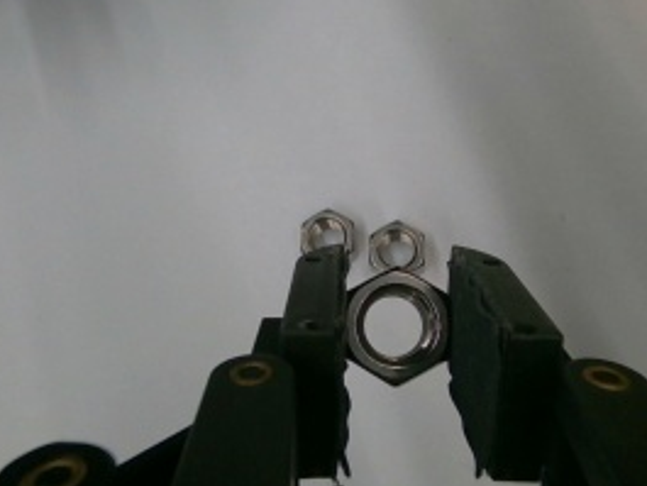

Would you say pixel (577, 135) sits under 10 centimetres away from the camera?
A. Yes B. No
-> B.
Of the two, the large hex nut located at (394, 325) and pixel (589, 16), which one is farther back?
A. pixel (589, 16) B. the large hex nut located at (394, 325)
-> A.
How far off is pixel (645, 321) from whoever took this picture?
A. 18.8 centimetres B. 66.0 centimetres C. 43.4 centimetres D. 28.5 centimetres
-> A.
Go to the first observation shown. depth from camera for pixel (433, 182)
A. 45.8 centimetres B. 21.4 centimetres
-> B.
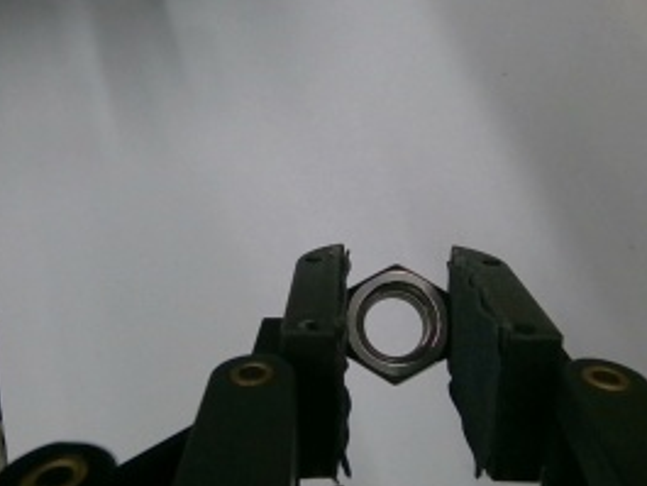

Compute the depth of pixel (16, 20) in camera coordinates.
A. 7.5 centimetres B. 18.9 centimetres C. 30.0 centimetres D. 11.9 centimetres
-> C.
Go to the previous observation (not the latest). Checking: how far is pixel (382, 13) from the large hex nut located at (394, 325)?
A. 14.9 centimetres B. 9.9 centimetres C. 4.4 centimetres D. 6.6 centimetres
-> A.
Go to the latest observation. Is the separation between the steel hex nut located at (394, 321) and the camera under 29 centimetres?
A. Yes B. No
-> A.
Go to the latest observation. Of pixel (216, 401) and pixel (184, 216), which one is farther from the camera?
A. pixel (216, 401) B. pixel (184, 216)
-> B.
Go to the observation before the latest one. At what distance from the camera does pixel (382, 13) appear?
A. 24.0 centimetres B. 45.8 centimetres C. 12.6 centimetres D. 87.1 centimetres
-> A.
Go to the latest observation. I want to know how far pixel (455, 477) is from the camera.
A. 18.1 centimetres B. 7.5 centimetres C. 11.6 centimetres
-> A.
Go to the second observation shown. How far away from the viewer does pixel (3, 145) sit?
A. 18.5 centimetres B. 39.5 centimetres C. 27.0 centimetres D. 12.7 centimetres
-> C.
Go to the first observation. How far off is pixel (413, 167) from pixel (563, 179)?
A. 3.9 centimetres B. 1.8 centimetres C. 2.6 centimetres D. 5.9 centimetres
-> D.
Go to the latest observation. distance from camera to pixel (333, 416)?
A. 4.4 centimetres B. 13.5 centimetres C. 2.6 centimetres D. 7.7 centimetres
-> D.
